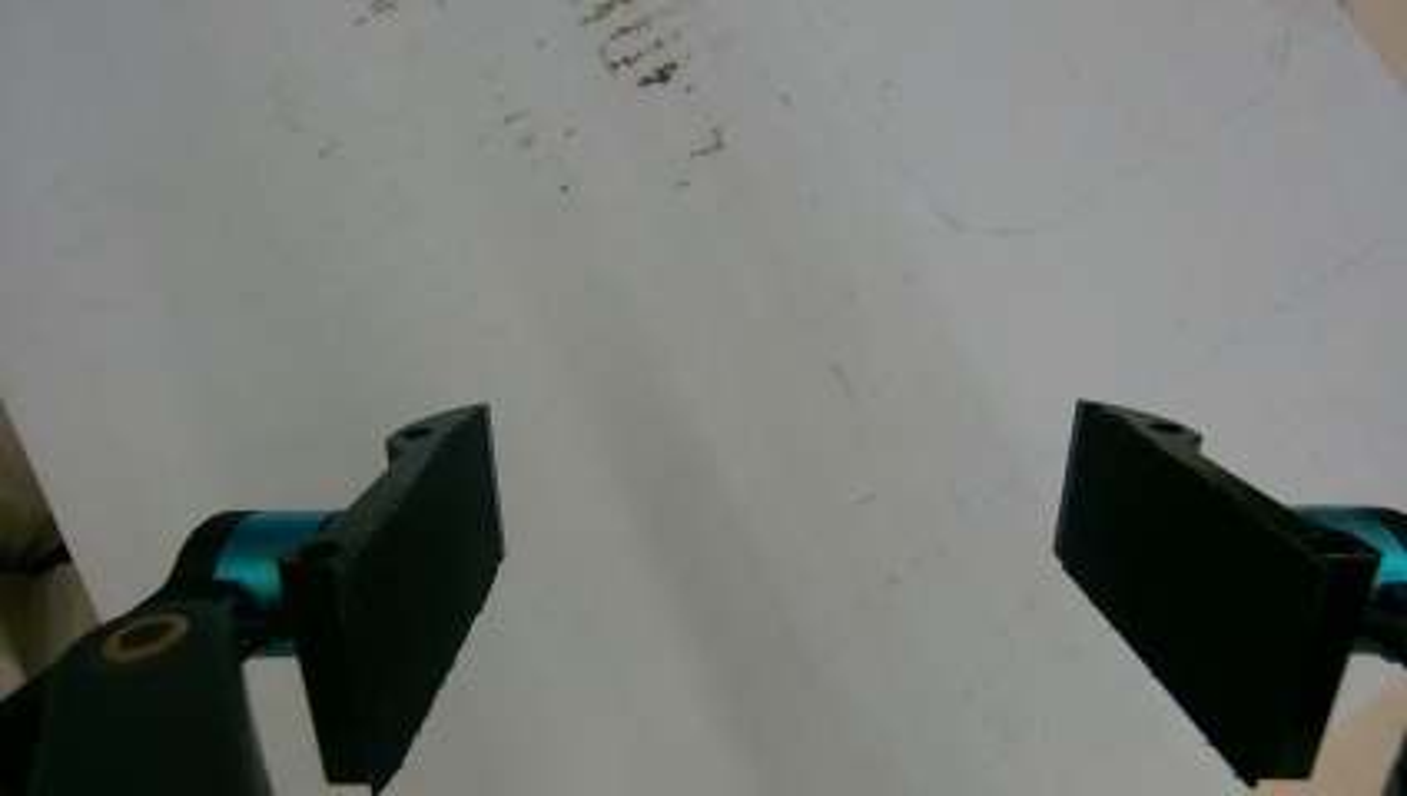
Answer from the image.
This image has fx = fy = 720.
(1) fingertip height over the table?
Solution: 5.0 inches
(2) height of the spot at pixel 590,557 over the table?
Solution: 0.0 inches
